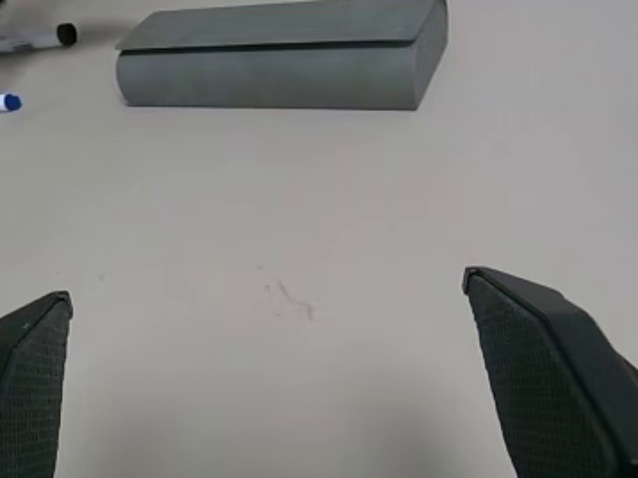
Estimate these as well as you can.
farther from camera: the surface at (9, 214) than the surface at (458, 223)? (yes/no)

yes

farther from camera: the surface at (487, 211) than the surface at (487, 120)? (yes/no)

no

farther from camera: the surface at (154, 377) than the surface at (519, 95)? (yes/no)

no

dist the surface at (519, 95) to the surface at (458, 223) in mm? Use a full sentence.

The segment joining the surface at (519, 95) and the surface at (458, 223) has a length of 89mm.

